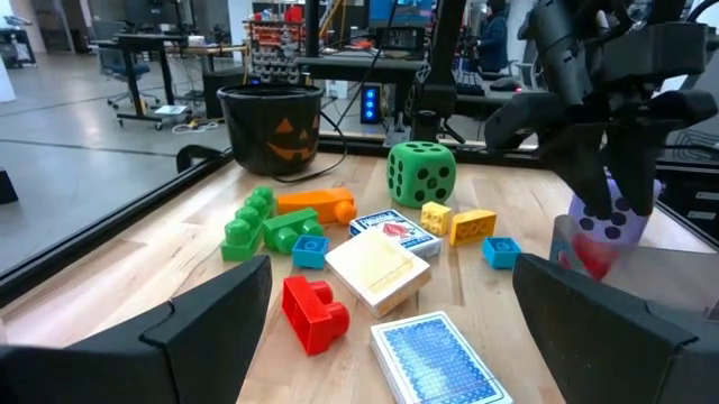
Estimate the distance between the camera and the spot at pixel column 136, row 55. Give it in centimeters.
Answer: About 385.6 cm
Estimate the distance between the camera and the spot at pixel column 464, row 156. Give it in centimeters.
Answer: About 73.1 cm
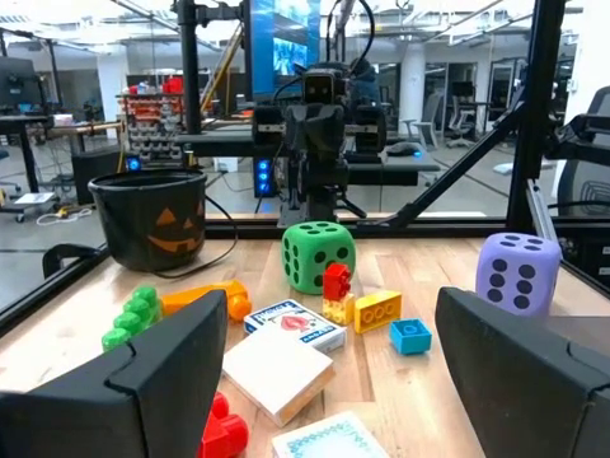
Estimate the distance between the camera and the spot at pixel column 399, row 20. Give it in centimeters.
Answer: About 445.2 cm
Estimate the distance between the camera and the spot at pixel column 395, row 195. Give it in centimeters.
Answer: About 124.0 cm
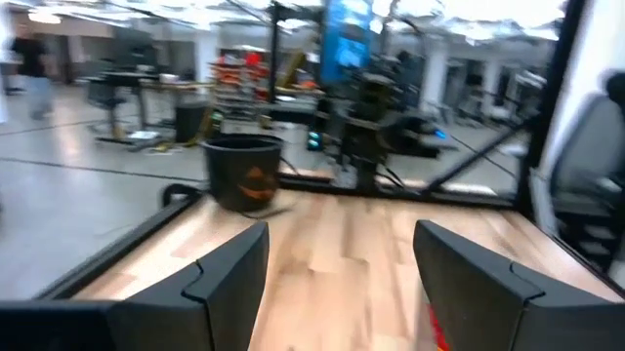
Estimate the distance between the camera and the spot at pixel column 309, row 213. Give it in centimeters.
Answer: About 65.8 cm
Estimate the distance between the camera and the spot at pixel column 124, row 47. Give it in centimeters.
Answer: About 381.4 cm
